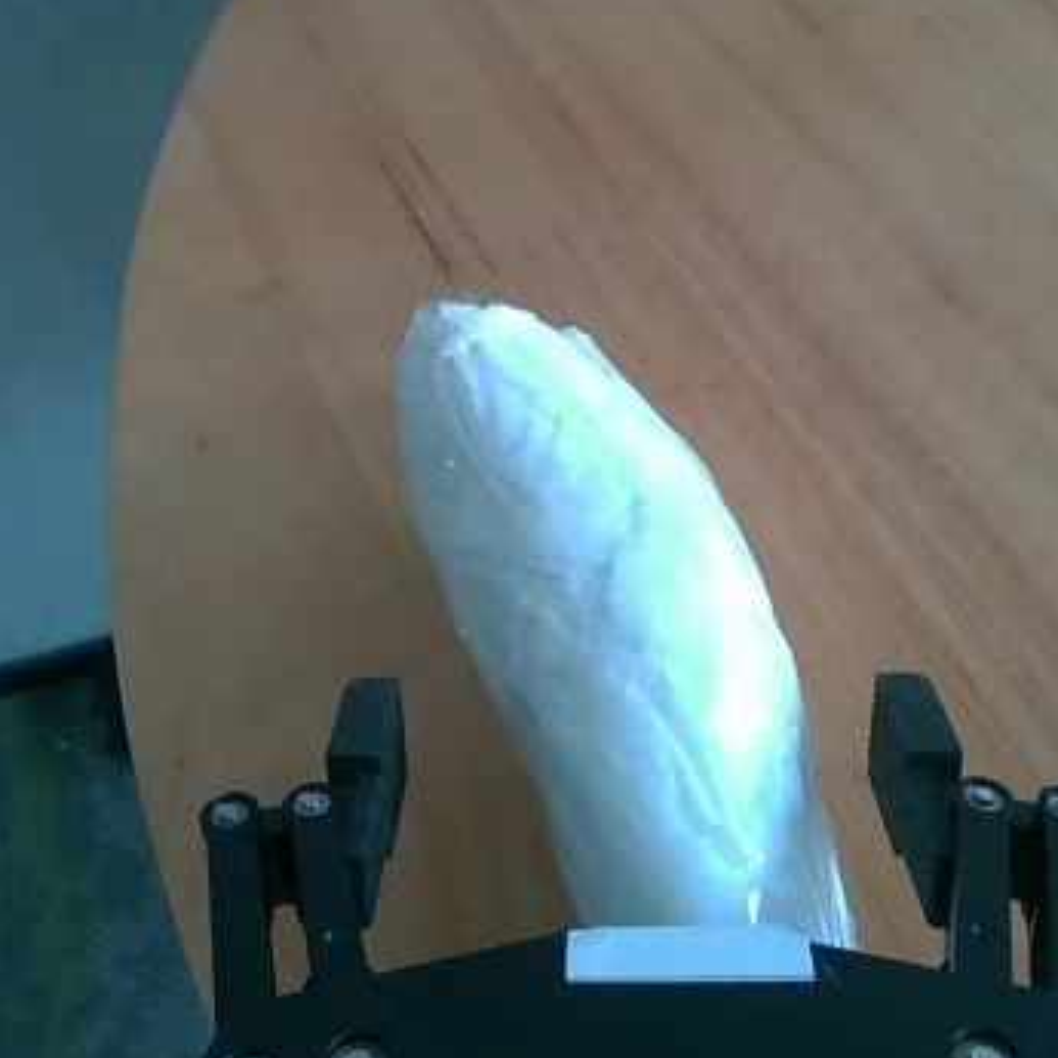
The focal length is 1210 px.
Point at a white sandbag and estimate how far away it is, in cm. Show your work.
Position in the image: (608, 596)
Edges: (490, 687), (758, 575)
Size in the image = √((758 − 490)² + (687 − 575)²) = 290 px
Physical size ≈ 4.2 cm
Distance = focal length × physical size ÷ size in the image = 1210 × 4.2 ÷ 290 = 17.5 cm
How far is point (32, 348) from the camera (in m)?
0.638
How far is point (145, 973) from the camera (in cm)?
88.8
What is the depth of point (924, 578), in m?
0.211
